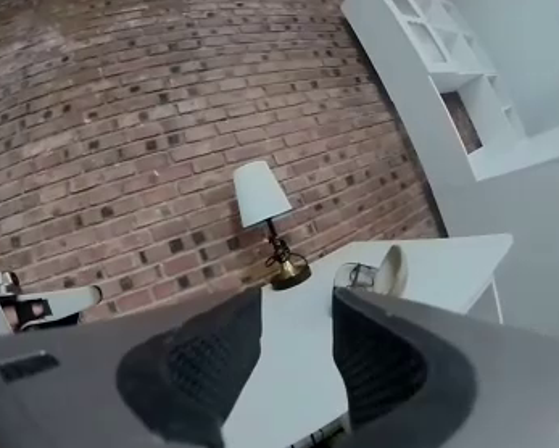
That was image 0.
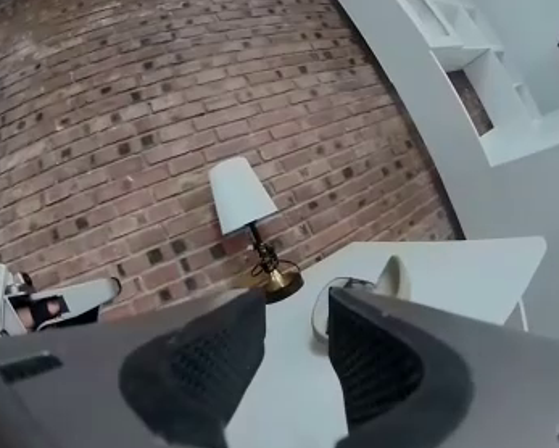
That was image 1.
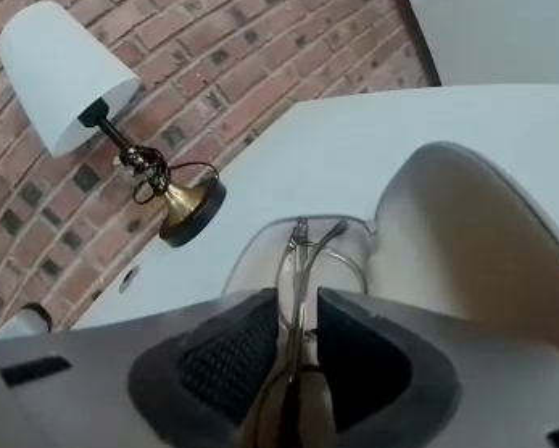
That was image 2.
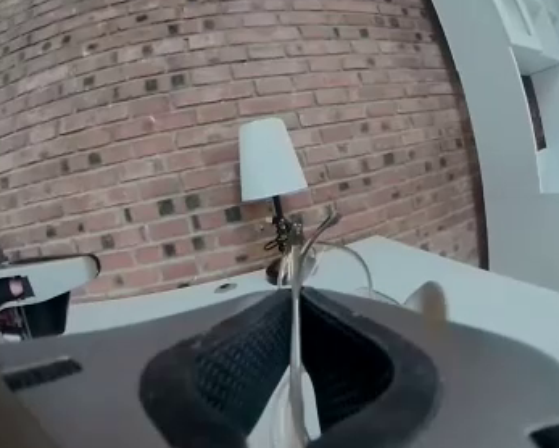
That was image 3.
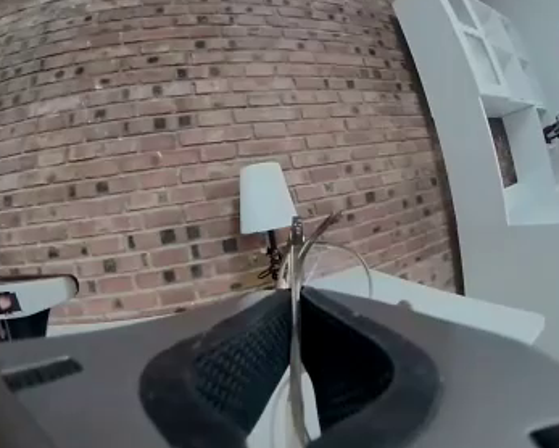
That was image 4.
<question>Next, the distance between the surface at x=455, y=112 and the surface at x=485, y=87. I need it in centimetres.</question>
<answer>15.7 centimetres</answer>
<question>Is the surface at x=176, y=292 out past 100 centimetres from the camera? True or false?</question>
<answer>false</answer>
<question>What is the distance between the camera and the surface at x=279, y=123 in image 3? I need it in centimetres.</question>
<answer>51.5 centimetres</answer>
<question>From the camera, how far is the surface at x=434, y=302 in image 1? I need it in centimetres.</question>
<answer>30.7 centimetres</answer>
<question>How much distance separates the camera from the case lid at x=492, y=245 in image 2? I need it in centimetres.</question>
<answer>6.9 centimetres</answer>
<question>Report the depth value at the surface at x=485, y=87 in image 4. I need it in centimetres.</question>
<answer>64.9 centimetres</answer>
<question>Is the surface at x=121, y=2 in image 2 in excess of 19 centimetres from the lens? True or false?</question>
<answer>true</answer>
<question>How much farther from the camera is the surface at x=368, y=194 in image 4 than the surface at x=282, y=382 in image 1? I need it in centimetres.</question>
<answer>55.8 centimetres</answer>
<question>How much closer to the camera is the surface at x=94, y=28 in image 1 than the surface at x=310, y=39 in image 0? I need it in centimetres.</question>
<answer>33.5 centimetres</answer>
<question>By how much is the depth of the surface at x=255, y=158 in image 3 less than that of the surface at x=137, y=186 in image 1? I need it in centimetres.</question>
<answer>18.1 centimetres</answer>
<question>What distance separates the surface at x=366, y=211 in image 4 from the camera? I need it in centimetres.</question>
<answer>87.0 centimetres</answer>
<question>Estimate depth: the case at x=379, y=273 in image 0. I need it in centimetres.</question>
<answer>48.0 centimetres</answer>
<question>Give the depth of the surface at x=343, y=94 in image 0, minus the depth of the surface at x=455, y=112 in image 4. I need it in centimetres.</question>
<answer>23.8 centimetres</answer>
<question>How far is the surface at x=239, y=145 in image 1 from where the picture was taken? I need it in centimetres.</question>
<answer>77.5 centimetres</answer>
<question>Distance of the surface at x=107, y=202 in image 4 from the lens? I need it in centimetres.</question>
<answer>65.7 centimetres</answer>
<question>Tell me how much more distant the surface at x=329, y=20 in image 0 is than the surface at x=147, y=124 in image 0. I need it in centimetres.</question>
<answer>27.1 centimetres</answer>
